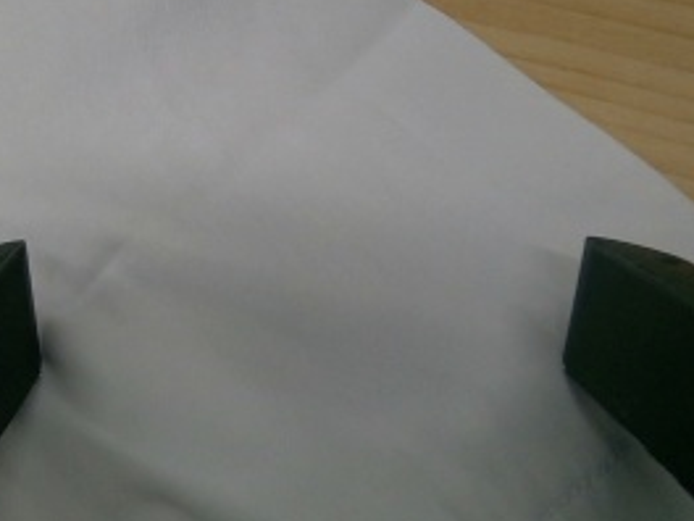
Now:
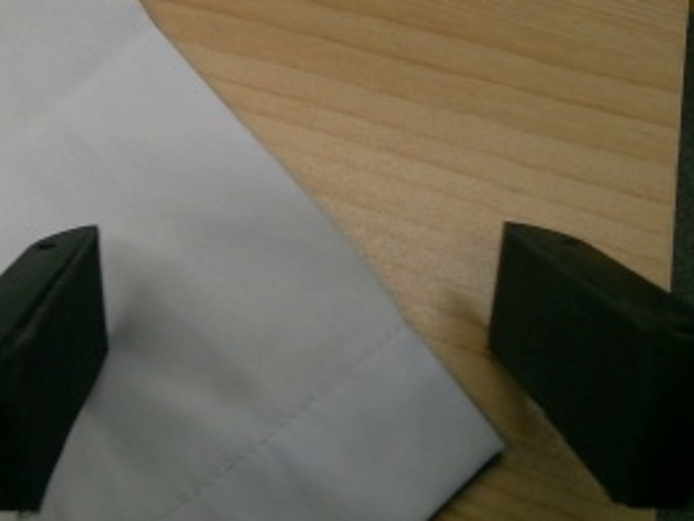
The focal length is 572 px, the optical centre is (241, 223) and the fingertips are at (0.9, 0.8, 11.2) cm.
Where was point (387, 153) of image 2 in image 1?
[690, 124]
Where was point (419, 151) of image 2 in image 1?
out of view
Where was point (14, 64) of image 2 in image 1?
[293, 36]
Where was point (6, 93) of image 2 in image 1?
[293, 65]
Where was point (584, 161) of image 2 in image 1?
out of view
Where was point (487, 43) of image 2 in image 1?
out of view
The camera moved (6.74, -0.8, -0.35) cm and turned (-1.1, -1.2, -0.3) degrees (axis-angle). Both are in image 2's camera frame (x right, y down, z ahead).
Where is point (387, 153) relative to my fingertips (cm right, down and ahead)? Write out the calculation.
Match in image 1: (690, 124)
Lens distortion: small
With the camera's turn undone = (690, 124) rotated by (1.1, 1.2, 0.3) degrees = (712, 113)
Parallax in x = 712 - 387 = 325 px
Pixels from centre = 712 - 241 = 471 px
Depth = (focal length × move right - pixels from centre × move ahead) / parallax = (572 × 6.74 - 471 × (-0.35)) / 325 = (3855.28 - (-164.85)) / 325 = 4020.13 / 325 = 12.4 cm
Right of the camera = (x - centre x) × depth / focal length = (387 - 241) × 12.4 / 572 = 3.2 cm
Down from the camera = (y - centre y) × depth / focal length = (153 - 223) × 12.4 / 572 = -1.5 cm
Offset = (right, down, depth) - fingertips = (3.2, -1.5, 12.4) - (0.9, 0.8, 11.2) = (2.3, -2.3, 1.2) cm
Between the fingers? no
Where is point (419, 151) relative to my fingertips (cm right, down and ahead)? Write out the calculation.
Match in image 1: out of view, so can't triangulate
Depth ≈ 12.2 cm
Right of the camera = (x - centre x) × depth / focal length = (419 - 241) × 12.2 / 572 = 3.8 cm
Down from the camera = (y - centre y) × depth / focal length = (151 - 223) × 12.2 / 572 = -1.5 cm
Offset = (right, down, depth) - fingertips = (3.8, -1.5, 12.2) - (0.9, 0.8, 11.2) = (2.9, -2.3, 1.0) cm
Between the fingers? no
